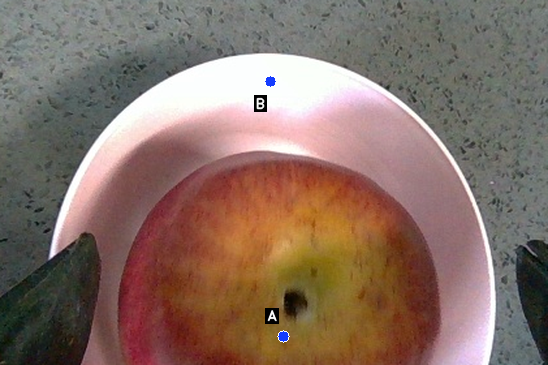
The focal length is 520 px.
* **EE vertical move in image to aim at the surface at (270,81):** Up.
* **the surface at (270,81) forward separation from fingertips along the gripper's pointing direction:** 5 centimetres.
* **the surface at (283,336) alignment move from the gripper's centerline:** 0 centimetres left, 1 centimetre down.
